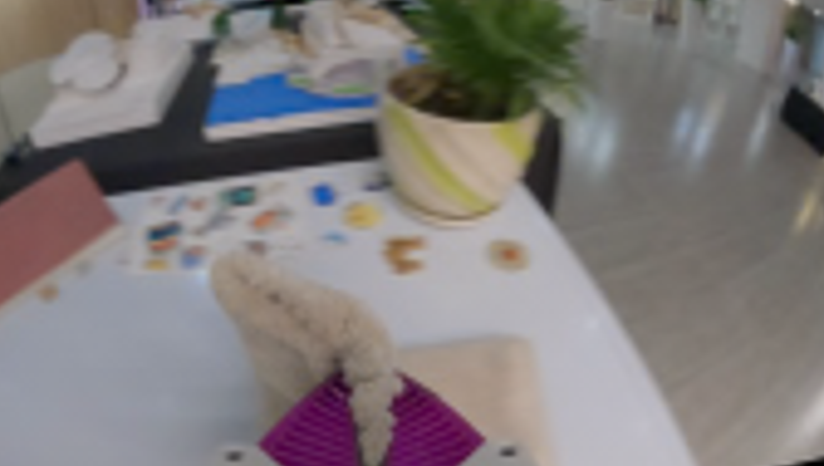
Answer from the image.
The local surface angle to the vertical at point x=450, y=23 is 21°.
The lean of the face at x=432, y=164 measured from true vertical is 5°.
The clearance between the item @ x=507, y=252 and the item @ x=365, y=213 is 5.2 in.
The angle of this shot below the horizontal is 42°.
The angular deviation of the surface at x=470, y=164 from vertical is 4°.
